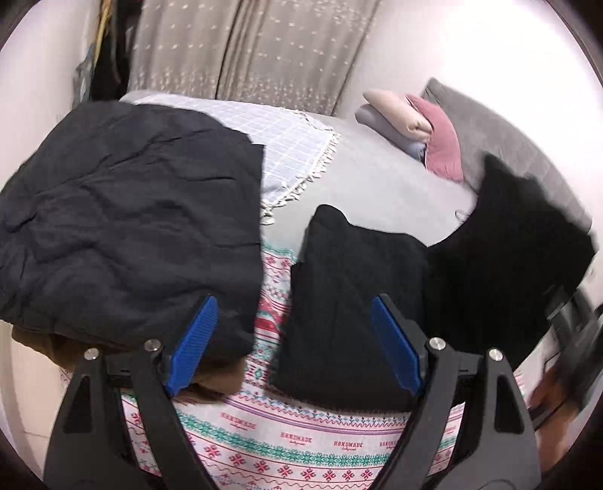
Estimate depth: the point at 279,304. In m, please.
Depth: 0.297 m.
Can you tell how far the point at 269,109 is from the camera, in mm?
Maybe 971 mm.
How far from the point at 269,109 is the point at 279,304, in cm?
96.8 cm
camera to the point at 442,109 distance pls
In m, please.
Roughly 1.336 m.
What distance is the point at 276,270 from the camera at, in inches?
Roughly 13.3 in from the viewpoint.
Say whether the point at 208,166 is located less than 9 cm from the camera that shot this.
No.
